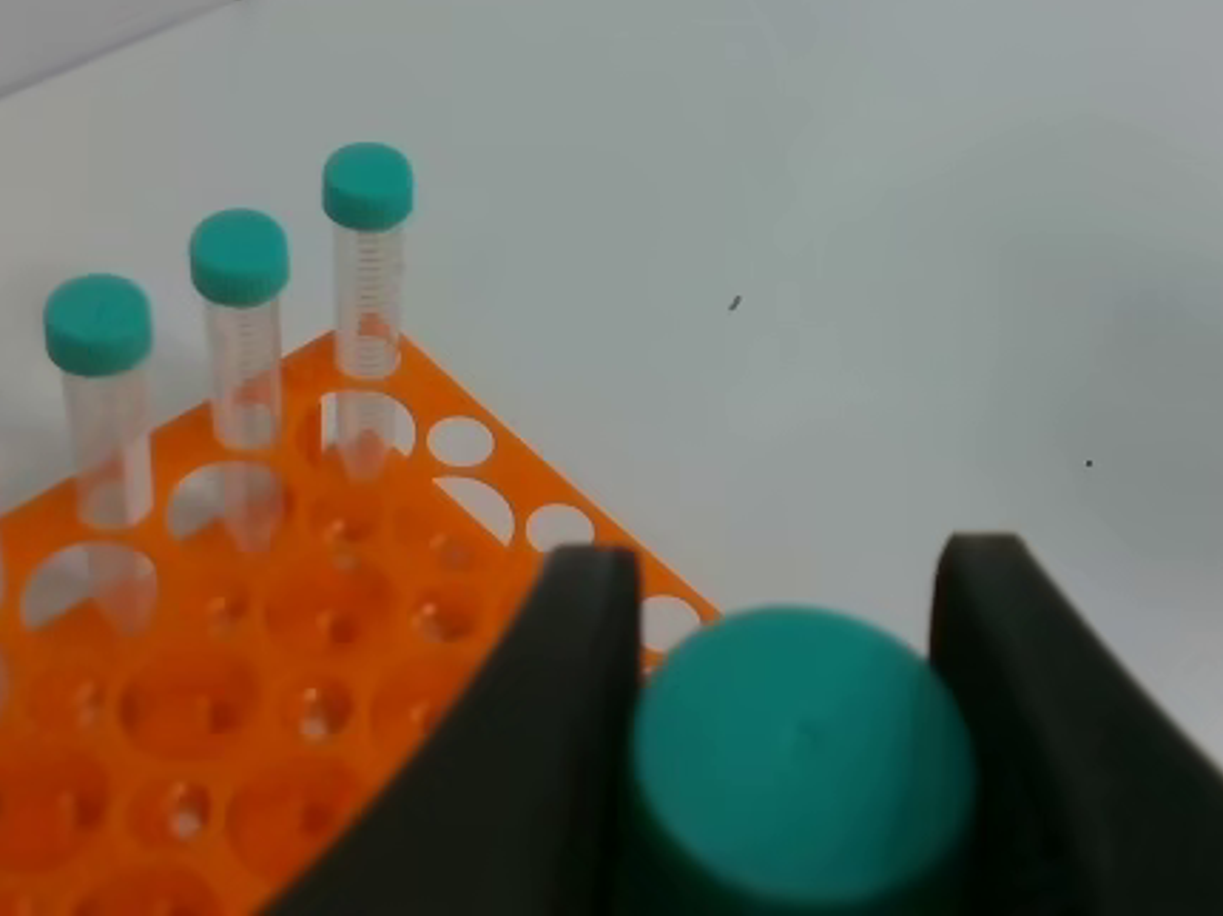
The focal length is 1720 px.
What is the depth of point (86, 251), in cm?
48.0
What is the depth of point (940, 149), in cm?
59.3
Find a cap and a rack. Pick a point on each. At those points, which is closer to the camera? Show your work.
Cap: at (803, 749), depth ~ 10.3 cm
Rack: at (189, 692), depth ~ 36.1 cm
Comparison: 10.3 < 36.1
Closer: cap
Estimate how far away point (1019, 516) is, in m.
0.472
